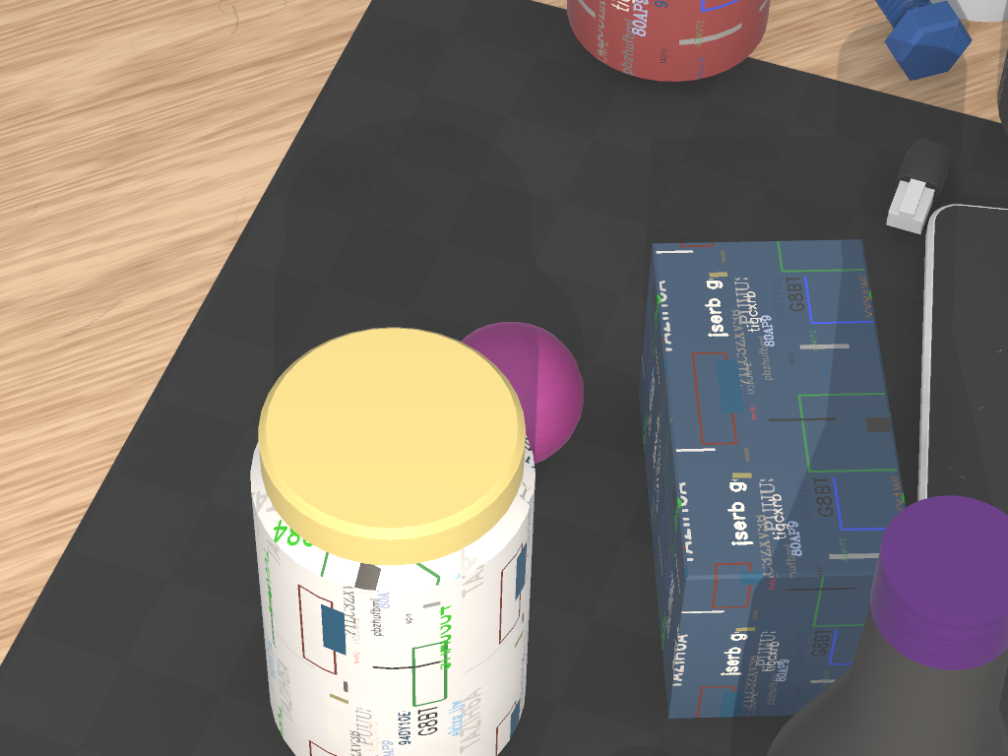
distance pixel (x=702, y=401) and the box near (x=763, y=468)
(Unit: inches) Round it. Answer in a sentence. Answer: It comes to 1 inch.
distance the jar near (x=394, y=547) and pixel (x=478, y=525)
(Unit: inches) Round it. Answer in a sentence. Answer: It comes to 1 inch.
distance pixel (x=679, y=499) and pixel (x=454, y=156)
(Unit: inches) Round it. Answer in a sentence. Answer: It comes to 8 inches.
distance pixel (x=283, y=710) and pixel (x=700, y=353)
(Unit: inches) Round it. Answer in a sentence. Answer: It comes to 6 inches.
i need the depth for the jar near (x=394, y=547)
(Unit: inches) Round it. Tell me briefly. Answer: Looks like 26 inches.
